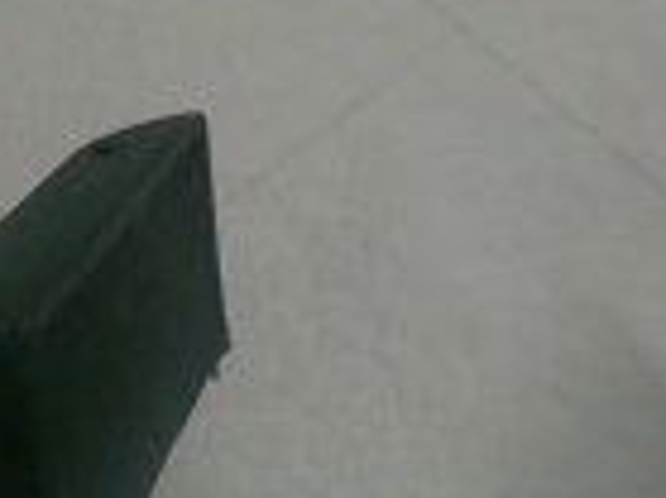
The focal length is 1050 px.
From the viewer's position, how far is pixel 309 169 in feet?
0.545

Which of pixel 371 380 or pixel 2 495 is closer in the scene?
pixel 2 495

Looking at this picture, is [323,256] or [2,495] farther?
[323,256]

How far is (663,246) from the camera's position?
152 millimetres

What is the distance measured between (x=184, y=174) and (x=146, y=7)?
103 millimetres

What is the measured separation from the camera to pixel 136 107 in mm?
176

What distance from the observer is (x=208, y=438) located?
149mm

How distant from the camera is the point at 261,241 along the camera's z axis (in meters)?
0.161

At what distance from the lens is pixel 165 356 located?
89mm

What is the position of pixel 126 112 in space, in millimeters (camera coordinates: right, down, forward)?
(-33, -23, 176)

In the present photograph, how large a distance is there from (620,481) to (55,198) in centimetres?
8.6

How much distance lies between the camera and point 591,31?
0.172 m

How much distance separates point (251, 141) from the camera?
17.0 centimetres

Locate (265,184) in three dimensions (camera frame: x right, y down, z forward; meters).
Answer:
(-0.010, -0.010, 0.166)

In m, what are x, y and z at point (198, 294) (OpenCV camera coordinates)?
(-0.011, 0.004, 0.096)

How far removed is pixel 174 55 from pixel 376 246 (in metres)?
0.052

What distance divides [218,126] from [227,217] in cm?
1.7

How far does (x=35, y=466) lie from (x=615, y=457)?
88 millimetres

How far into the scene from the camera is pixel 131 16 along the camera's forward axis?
186mm

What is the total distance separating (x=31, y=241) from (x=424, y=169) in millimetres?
92
